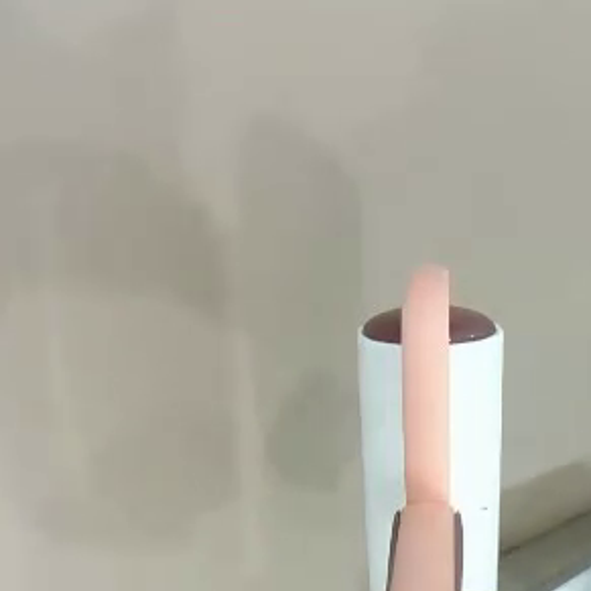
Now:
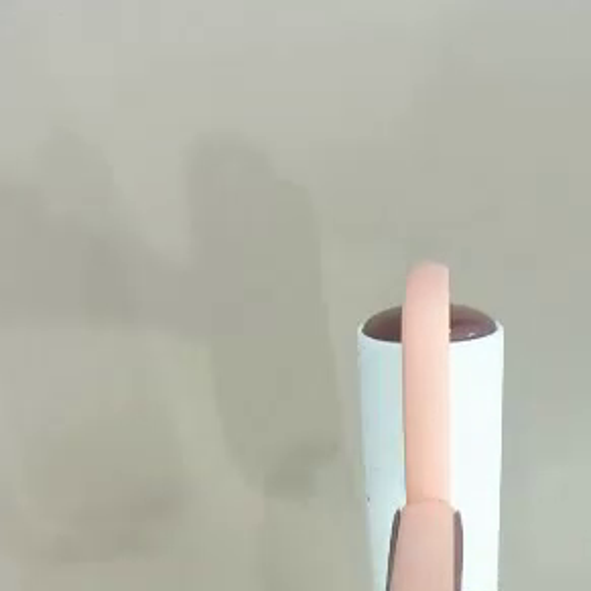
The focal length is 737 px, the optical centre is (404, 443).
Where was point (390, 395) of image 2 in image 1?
moved
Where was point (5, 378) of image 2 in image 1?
out of view
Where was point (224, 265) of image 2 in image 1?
out of view
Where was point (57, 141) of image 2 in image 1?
out of view
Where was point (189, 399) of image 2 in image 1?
out of view
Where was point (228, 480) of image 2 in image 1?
out of view
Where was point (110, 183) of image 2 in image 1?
out of view
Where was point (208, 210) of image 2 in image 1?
out of view
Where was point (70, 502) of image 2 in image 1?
out of view
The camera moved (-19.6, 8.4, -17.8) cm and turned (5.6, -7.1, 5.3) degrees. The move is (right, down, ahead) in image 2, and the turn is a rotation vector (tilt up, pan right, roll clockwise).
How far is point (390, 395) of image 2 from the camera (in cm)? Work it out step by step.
Match in image 1: it moved, so can't triangulate
Depth by eye ≈ 19.8 cm
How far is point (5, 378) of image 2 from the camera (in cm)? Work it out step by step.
Match in image 1: out of view, so can't triangulate
Depth by eye ≈ 24.3 cm
